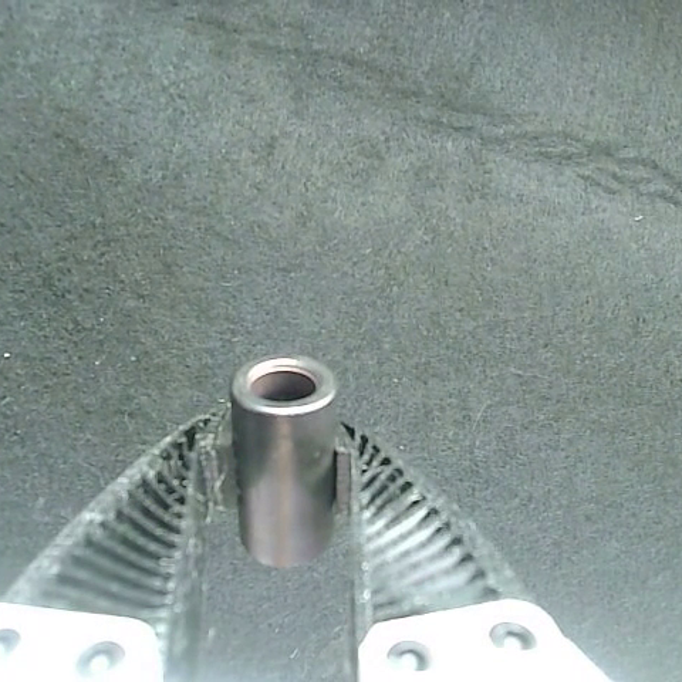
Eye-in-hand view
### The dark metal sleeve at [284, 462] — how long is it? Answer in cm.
4.0cm

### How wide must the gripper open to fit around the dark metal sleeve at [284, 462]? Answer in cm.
2.1cm

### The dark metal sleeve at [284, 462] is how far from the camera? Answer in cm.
11.2cm

